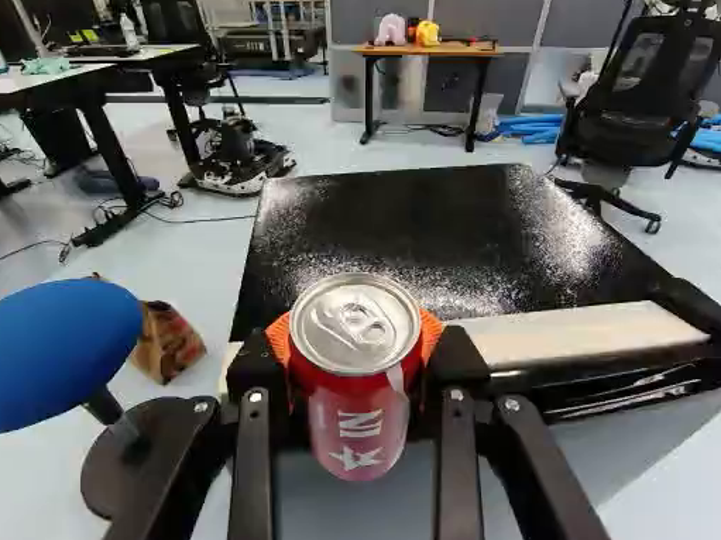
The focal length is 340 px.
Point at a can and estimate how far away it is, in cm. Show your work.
Location: (354, 320)
Edge pixels: (291, 376), (415, 376)
Apparent size = 415 - 291 = 124 px
Real size: about 5.0 cm
Depth = focal length * real size / apparent size = 340 * 5.0 / 124 = 13.7 cm
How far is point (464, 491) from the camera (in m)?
0.094
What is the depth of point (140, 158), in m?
2.734
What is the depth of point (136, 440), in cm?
89.4
